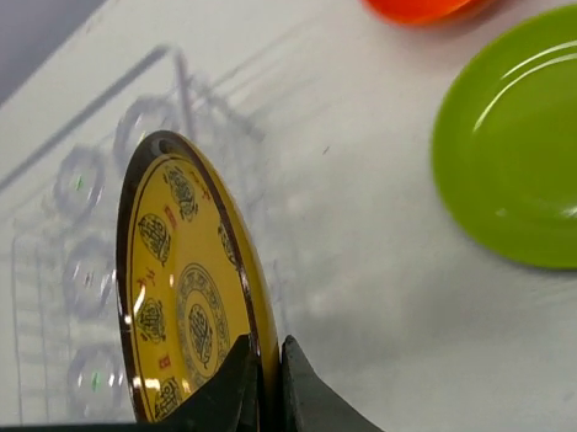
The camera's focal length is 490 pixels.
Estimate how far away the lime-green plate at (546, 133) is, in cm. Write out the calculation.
Actual size ≈ 14.8 cm
Opposite edges: (544, 15), (544, 266)
Apparent size = 266 - 15 = 251 px
Depth = focal length * actual size / apparent size = 490 * 14.8 / 251 = 28.9 cm
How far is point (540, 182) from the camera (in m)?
0.286
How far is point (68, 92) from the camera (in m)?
0.649
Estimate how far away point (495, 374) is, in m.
0.301
